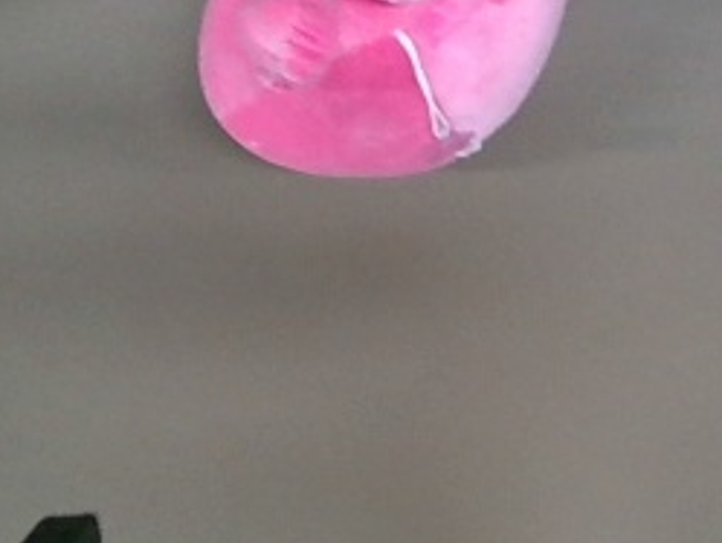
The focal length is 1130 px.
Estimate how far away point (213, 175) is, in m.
0.657
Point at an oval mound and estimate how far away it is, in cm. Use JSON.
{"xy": [387, 24], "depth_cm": 48.4}
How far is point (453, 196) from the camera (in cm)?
65.6
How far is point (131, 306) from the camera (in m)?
0.673
